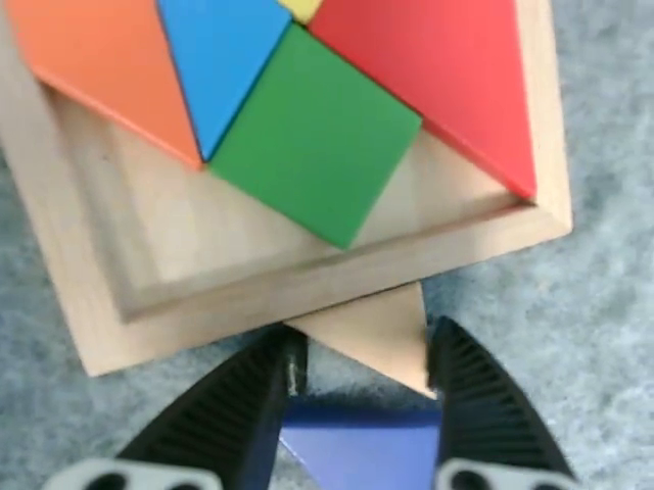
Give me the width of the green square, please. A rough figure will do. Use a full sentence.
The true width of the green square is 3 cm.
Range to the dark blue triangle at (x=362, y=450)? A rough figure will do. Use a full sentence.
The dark blue triangle at (x=362, y=450) sits 12 cm from the camera.
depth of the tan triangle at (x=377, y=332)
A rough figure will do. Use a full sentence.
In this image, the depth of the tan triangle at (x=377, y=332) is roughly 12 cm.
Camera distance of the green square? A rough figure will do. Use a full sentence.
The photo places the green square at a depth of 10 cm.
